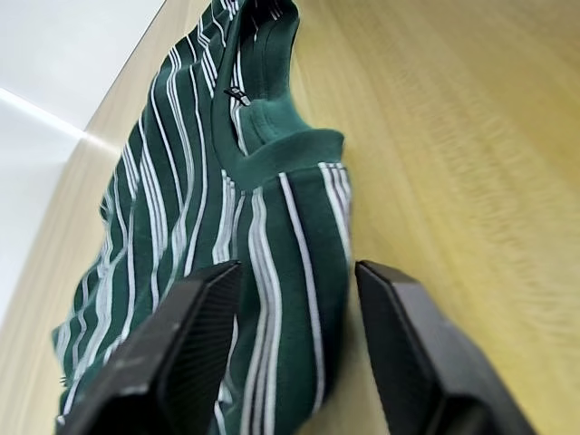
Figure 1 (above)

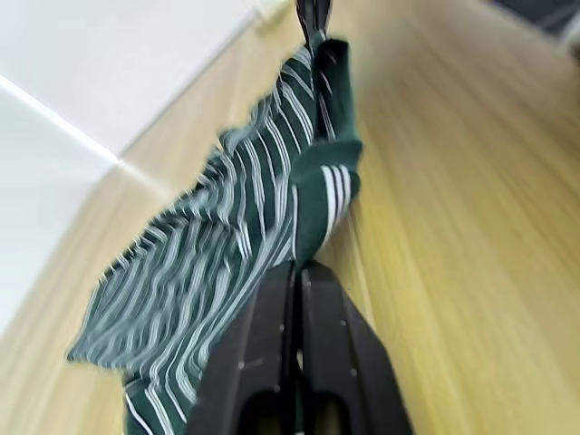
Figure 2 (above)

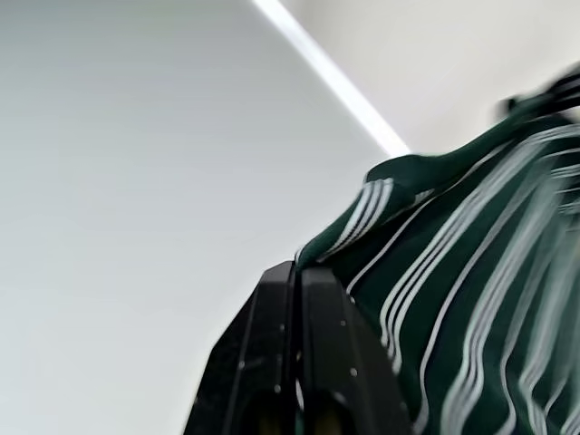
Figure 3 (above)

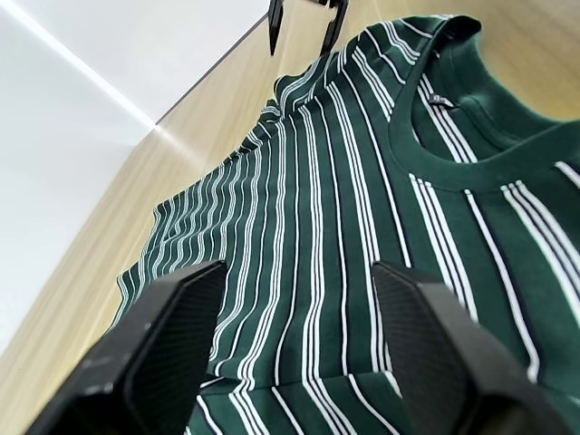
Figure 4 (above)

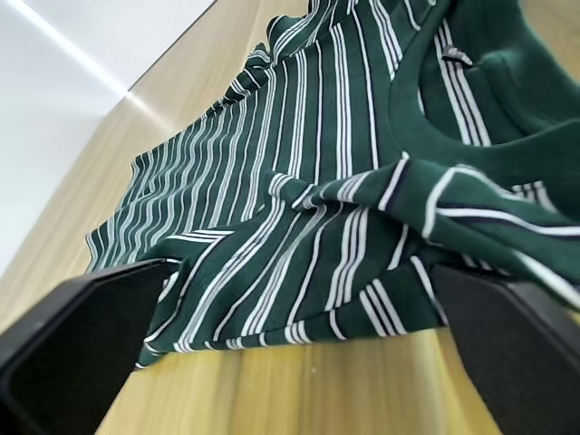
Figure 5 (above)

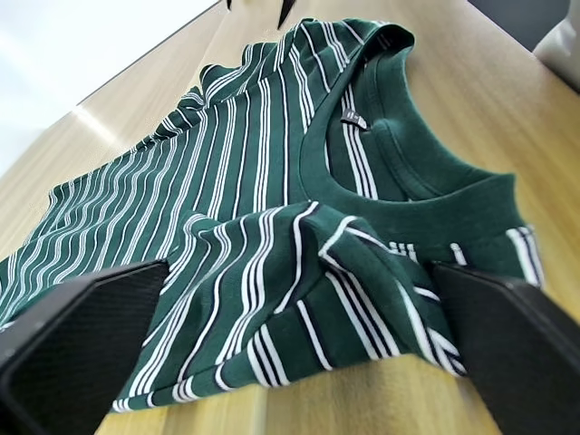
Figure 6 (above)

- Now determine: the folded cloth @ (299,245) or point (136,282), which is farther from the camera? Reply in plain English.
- The folded cloth @ (299,245) is further.
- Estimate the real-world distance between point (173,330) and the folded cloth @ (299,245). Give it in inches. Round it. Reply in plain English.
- I get 3 in.
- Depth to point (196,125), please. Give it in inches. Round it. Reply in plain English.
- It's 11 in away.
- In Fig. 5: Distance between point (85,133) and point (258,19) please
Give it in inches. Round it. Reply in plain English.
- It's about 26 in.
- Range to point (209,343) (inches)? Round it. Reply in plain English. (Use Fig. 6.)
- Roughly 4 in from the viewpoint.
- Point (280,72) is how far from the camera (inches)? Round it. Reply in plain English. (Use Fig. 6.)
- Somewhere near 10 in.
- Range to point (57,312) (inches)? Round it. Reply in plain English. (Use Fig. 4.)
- 18 in or so.
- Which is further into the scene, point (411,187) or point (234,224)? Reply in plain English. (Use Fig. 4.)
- It would be point (234,224).
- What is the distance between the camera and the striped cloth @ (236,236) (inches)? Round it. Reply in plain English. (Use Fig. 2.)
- Looks like 8 in.
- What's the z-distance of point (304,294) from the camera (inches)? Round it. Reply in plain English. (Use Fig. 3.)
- Close to 3 in.
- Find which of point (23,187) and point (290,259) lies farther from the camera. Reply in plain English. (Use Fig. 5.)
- That's point (23,187).
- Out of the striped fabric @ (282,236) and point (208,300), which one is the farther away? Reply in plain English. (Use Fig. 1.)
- The striped fabric @ (282,236) is more distant.
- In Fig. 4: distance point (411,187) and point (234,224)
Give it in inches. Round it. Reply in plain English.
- ~7 in
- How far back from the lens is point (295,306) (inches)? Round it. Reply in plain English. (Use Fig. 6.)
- The depth is 4 in.
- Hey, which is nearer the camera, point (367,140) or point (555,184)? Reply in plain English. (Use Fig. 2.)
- Point (555,184), by the look of it.
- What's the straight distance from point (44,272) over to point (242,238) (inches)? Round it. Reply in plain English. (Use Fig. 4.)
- ~26 in
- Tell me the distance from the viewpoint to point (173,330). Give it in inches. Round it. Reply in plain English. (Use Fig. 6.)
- 5 in, roughly.
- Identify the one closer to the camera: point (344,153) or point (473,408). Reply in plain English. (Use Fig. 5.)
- It looks like point (473,408) is nearer.
